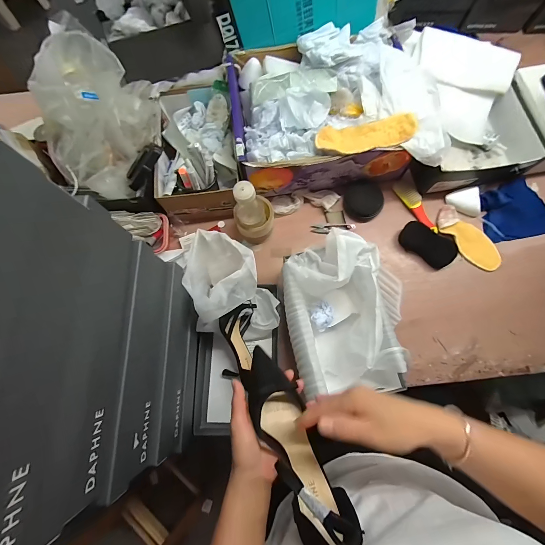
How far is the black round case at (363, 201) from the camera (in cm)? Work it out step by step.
Opposite edges: (363, 179), (363, 222)
Actual size ≈ 10.5 cm
Size in the image = 222 − 179 = 43 px
Focal length ≈ 270 px
Depth = focal length × actual size ÷ size in the image = 270 × 10.5 ÷ 43 = 65.9 cm
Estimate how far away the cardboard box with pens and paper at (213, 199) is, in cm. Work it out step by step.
Opposite edges: (202, 87), (195, 223)
Actual size ≈ 32.6 cm
Size in the image = √((202 − 195)² + (223 − 87)²) = 136 px
Depth = focal length × actual size ÷ size in the image = 270 × 32.6 ÷ 136 = 64.7 cm
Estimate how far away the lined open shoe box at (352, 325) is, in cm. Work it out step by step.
Opposite edges: (339, 229), (339, 392)
Actual size ≈ 31.6 cm
Size in the image = 392 − 229 = 163 px
Depth = focal length × actual size ÷ size in the image = 270 × 31.6 ÷ 163 = 52.3 cm
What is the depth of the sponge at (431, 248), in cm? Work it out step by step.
Opposite edges: (402, 228), (454, 260)
Actual size ≈ 14.3 cm
Size in the image = √((454 − 402)² + (260 − 228)²) = 61 px
Depth = focal length × actual size ÷ size in the image = 270 × 14.3 ÷ 61 = 63.3 cm
